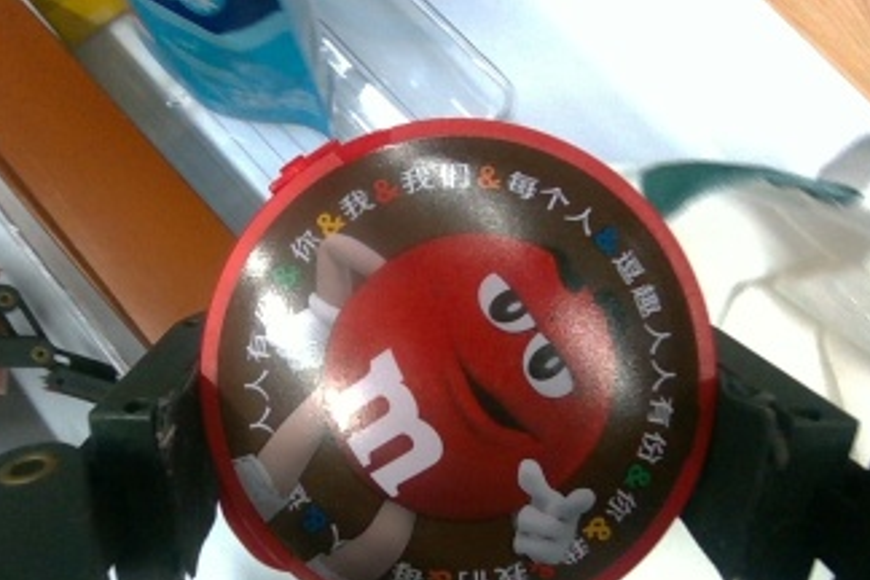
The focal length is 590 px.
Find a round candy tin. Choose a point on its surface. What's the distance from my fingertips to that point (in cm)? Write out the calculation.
Where the fingertips would meet: at (424, 353), depth ~ 11.2 cm
Round candy tin: at (460, 358), depth ~ 7.6 cm
Ahead = object depth - fingertip depth = 7.6 - 11.2 = -3.6 cm
Right of the fingertips ~ 0.2 cm
Down from the fingertips ~ -0.1 cm
Total distance = sqrt(ahead**2 + right**2 + down**2) = sqrt((-3.6)**2 + 0.2**2 + (-0.1)**2) = 3.6 cm
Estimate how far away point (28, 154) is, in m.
0.207
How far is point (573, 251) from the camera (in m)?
0.075
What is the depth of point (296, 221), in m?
0.076
